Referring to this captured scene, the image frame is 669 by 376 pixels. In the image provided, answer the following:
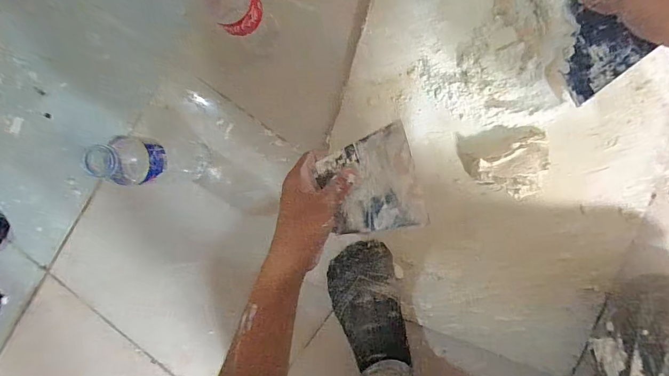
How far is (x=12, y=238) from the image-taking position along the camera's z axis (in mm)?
577

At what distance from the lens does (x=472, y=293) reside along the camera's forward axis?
474mm

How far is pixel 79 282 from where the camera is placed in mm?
569

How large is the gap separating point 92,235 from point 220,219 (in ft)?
0.710

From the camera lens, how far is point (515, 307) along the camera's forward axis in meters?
0.468

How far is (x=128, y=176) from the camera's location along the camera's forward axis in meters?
0.403

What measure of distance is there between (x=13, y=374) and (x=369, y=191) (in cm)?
80.7

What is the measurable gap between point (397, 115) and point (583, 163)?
0.230 meters

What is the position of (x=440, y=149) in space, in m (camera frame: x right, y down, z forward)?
(0.137, -0.049, 0.456)

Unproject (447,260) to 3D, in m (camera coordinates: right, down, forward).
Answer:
(0.150, 0.096, 0.471)

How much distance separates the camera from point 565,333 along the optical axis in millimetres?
454

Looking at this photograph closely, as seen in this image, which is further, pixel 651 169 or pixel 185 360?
pixel 185 360

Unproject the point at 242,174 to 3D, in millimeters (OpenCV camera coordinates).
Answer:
(-134, -19, 515)

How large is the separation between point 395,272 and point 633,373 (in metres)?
0.248

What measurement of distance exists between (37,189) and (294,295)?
1.599 feet

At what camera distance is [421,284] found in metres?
0.473

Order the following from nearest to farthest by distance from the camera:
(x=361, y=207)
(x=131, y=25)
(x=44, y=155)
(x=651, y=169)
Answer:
(x=361, y=207) < (x=651, y=169) < (x=131, y=25) < (x=44, y=155)

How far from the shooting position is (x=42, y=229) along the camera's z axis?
576mm

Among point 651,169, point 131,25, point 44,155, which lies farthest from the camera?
point 44,155

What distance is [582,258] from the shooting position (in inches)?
17.31

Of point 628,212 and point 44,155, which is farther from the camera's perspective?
point 44,155

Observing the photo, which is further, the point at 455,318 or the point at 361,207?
the point at 455,318

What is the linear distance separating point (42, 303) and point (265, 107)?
0.540 meters
